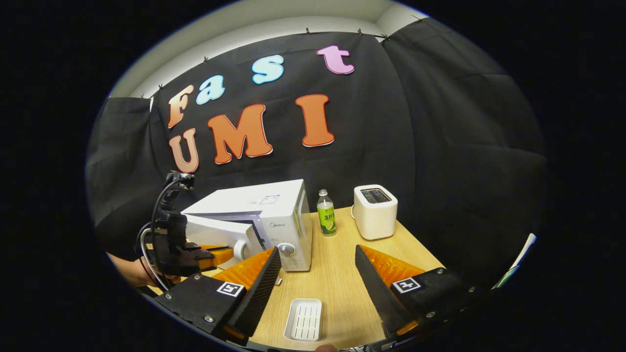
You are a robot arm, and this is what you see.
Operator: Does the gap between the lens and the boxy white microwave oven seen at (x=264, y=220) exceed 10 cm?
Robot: yes
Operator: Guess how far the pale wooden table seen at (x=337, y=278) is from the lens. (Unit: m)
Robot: about 0.343 m
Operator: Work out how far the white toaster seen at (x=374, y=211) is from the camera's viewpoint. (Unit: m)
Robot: about 0.454 m
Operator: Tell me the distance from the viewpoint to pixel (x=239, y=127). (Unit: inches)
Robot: about 28.4 in
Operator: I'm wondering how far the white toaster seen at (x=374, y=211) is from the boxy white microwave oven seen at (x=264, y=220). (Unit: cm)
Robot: about 33.0 cm
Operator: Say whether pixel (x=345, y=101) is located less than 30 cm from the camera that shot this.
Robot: no
